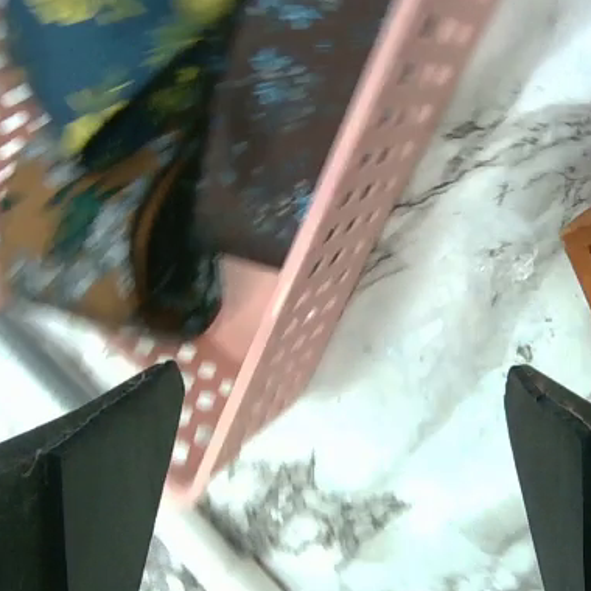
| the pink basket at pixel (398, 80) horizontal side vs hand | Right |
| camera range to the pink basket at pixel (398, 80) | 17.4 cm |
